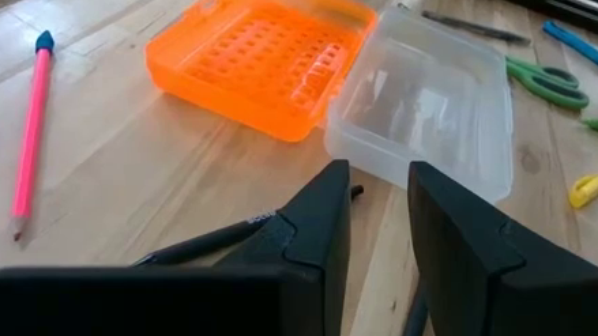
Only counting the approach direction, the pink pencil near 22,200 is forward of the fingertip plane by 0.10m.
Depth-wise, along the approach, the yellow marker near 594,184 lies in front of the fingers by 0.22m.
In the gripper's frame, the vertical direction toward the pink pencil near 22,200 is down.
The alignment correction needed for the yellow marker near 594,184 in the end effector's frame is 0.19m to the right and 0.13m down.
